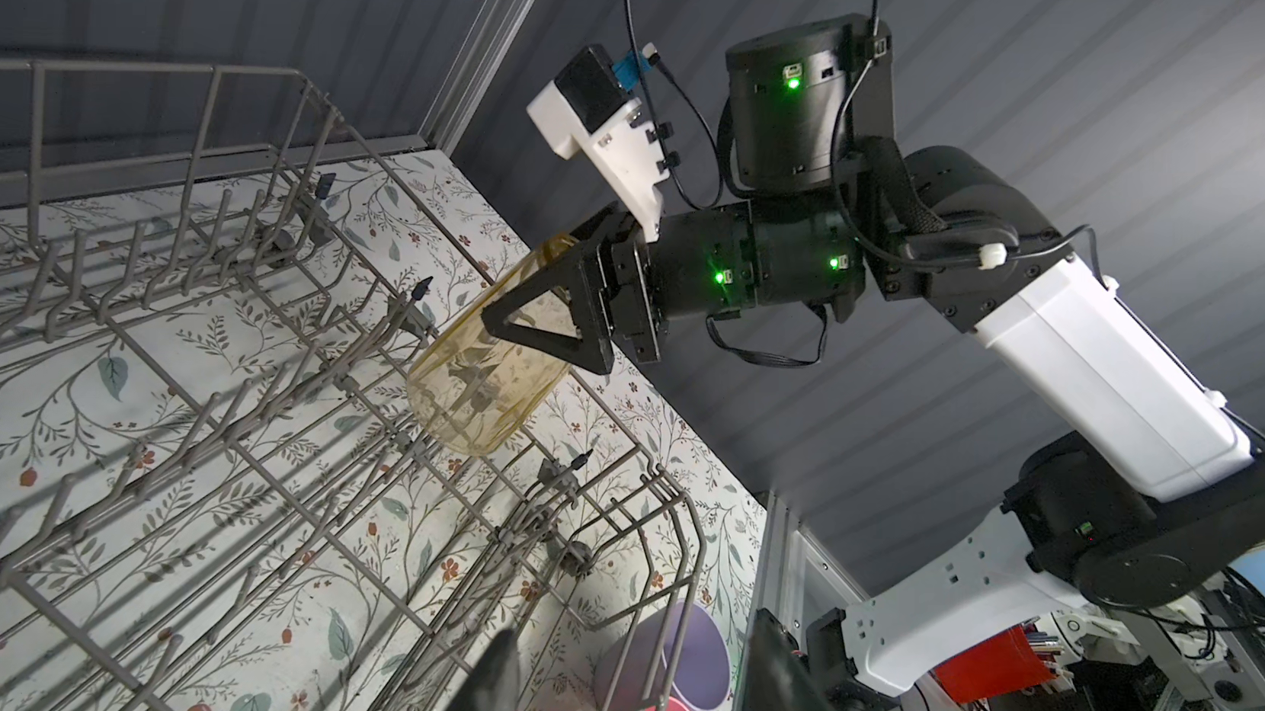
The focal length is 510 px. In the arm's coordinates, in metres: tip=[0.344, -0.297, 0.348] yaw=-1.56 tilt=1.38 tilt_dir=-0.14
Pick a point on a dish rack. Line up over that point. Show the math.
Dish rack: at (228, 497)
Going straight down, the gripper lands: below the picture
Error right in the picture: about -0.100 m
Error up in the picture: about 0.166 m
Picture right, in the arm's axes = (cos(yaw), sin(yaw)) = (cos(-1.56), sin(-1.56)) = (0.011, -1.000)
Picture up, in the arm's axes = (-sin(yaw), cos(yaw)) = (1.000, 0.011)
Move = error right * picture right + error up * picture up = -0.100 * (0.011, -1.000) + 0.166 * (1.000, 0.011) = (0.165, 0.102) m
Goal = tip + move = (0.344, -0.297) + (0.165, 0.102) = (0.509, -0.195) m
Length of the move = sqrt(0.165^2 + 0.102^2) = 0.194 m
Lined up to begin with (within 0.02 m)? 0.194 >= 0.02, so no
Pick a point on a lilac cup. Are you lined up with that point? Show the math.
Lilac cup: at (701, 677)
Going straight down, the gripper lands: below the picture
Error right in the picture: about 0.259 m
Error up in the picture: about 0.116 m
Picture right, in the arm's axes = (cos(yaw), sin(yaw)) = (cos(-1.56), sin(-1.56)) = (0.011, -1.000)
Picture up, in the arm's axes = (-sin(yaw), cos(yaw)) = (1.000, 0.011)
Move = error right * picture right + error up * picture up = 0.259 * (0.011, -1.000) + 0.116 * (1.000, 0.011) = (0.119, -0.258) m
Goal = tip + move = (0.344, -0.297) + (0.119, -0.258) = (0.463, -0.555) m
Length of the move = sqrt(0.119^2 + (-0.258)^2) = 0.284 m
Lined up (within 0.02 m)? 0.284 >= 0.02, so no
